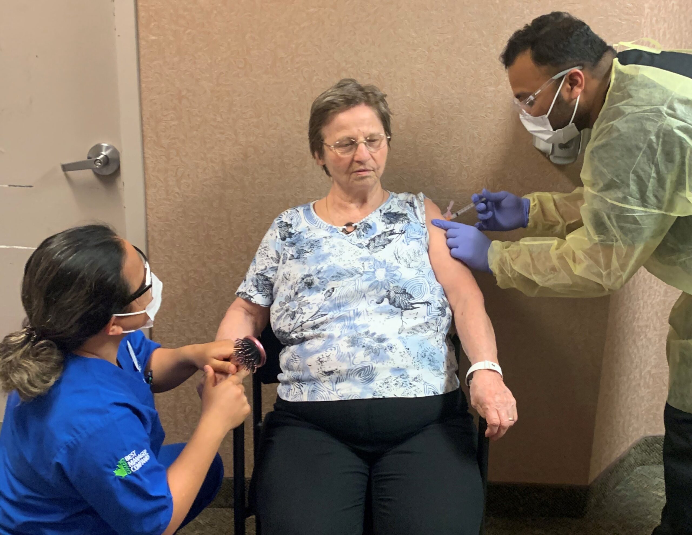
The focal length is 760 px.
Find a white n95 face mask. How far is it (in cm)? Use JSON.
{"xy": [546, 127], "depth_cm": 148.8}
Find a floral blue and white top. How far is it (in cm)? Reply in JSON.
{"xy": [354, 305], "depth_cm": 148.7}
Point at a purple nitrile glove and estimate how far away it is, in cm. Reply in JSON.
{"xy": [466, 243], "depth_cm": 152.8}
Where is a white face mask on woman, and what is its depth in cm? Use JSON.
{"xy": [152, 303], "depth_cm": 129.7}
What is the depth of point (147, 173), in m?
1.727
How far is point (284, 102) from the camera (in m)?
1.694
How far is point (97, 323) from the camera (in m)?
1.204
